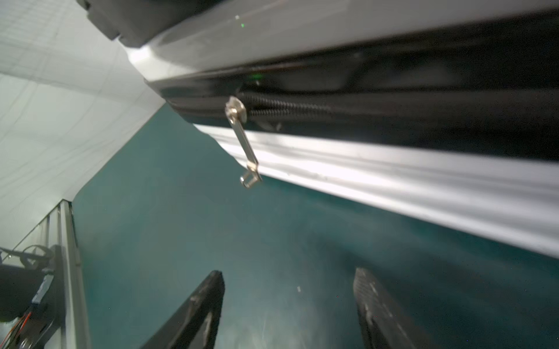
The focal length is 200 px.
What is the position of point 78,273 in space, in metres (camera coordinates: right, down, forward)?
(-0.315, 0.147, 0.306)

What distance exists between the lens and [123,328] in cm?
21.1

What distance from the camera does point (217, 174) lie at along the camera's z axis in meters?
0.290

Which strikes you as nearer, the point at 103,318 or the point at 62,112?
the point at 103,318

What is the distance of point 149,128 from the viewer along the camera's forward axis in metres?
0.529

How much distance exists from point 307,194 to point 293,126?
11.0 cm

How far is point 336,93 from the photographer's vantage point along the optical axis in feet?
0.254

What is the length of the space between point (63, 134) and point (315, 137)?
0.639 meters

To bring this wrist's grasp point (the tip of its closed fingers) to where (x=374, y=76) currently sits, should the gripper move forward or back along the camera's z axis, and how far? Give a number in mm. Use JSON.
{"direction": "back", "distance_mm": 28}

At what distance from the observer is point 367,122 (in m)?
0.079

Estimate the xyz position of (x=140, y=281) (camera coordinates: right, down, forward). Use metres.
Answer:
(-0.170, 0.124, 0.239)

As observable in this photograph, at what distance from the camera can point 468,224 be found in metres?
0.104

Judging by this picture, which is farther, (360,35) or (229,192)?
(229,192)

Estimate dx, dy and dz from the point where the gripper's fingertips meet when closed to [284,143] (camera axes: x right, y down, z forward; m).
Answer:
(-0.002, -0.068, 0.026)

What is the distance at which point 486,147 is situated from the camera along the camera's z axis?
6.5 cm

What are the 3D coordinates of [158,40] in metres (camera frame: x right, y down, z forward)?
(-0.060, -0.061, 0.097)

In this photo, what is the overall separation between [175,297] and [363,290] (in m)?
0.202

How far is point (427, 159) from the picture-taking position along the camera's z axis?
0.081 metres

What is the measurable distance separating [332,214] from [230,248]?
0.368 feet

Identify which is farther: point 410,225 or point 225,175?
point 225,175

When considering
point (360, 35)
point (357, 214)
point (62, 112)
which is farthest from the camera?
point (62, 112)

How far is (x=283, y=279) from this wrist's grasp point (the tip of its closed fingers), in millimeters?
81

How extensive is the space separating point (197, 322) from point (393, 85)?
0.102 meters

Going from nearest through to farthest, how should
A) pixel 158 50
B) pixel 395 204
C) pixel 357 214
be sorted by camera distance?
pixel 158 50
pixel 395 204
pixel 357 214

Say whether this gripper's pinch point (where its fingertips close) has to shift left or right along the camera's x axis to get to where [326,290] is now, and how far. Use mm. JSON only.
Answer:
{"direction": "right", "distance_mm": 30}

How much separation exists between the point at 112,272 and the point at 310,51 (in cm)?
36.0

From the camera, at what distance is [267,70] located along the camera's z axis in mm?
84
